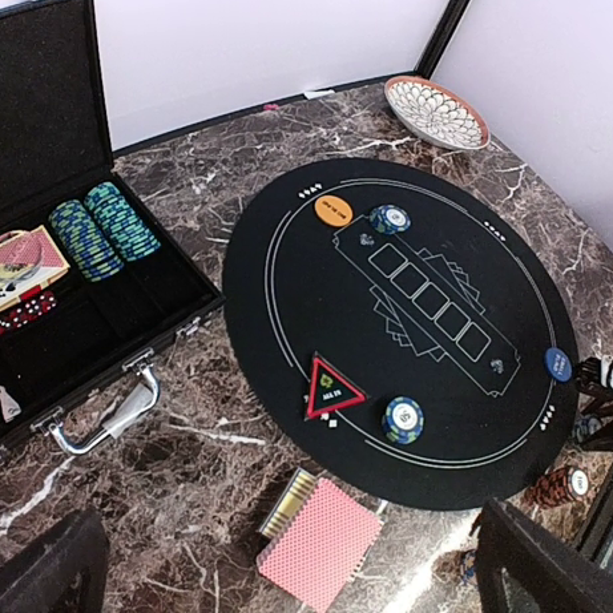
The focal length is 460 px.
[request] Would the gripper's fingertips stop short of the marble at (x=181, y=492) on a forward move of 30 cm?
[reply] No
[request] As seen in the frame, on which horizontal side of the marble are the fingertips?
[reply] right
